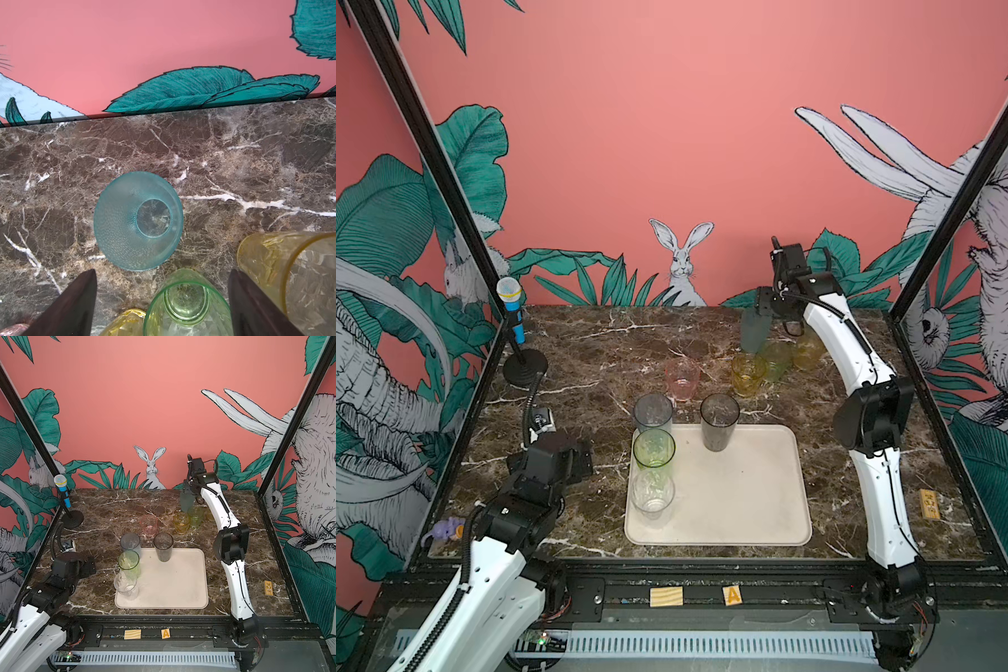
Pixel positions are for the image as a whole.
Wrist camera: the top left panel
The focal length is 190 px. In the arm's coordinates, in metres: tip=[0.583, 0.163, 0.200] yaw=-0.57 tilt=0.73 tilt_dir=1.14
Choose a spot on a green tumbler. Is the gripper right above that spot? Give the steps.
Green tumbler: pixel (185, 302)
Where the gripper would land: (168, 259)
Error right in the picture: about 0.013 m
Error up in the picture: about -0.067 m
Picture right, in the arm's axes = (cos(yaw), sin(yaw)) = (cos(-0.57), sin(-0.57)) = (0.842, -0.540)
Picture up, in the arm's axes = (-sin(yaw), cos(yaw)) = (0.540, 0.842)
Move = error right * picture right + error up * picture up = 0.013 * (0.842, -0.540) + (-0.067) * (0.540, 0.842) = (-0.025, -0.063) m
Goal = tip + move = (0.583, 0.163) + (-0.025, -0.063) = (0.558, 0.100) m
Length of the move = sqrt((-0.025)^2 + (-0.063)^2) = 0.068 m
Lined up (within 0.02 m)? 0.068 >= 0.02, so no
